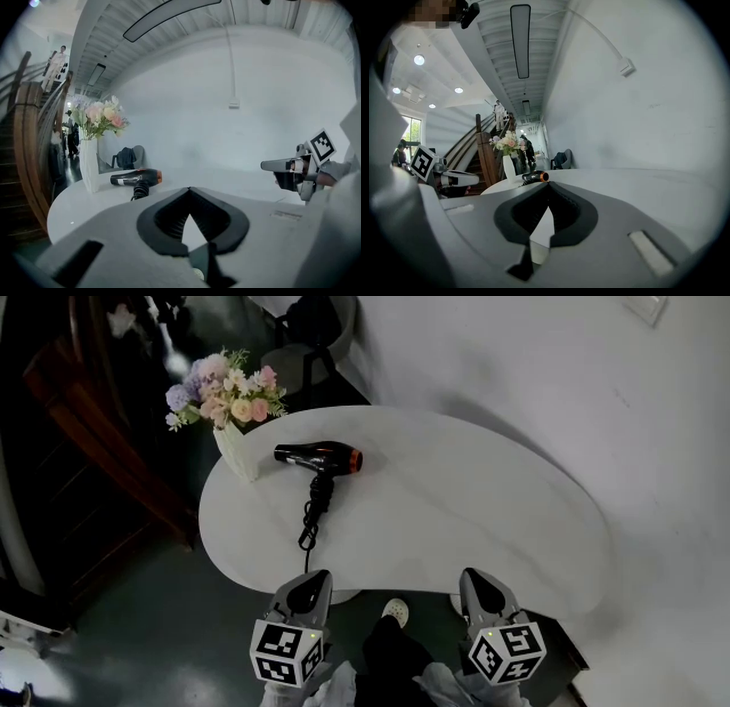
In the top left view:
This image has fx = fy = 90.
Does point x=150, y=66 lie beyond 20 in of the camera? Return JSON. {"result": true}
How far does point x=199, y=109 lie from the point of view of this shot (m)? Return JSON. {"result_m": 0.870}
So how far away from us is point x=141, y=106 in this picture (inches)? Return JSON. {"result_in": 52.0}
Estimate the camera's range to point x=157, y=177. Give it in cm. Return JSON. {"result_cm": 37.4}
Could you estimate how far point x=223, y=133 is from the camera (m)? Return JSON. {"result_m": 0.762}
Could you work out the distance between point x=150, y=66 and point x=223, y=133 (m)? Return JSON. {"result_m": 1.591}
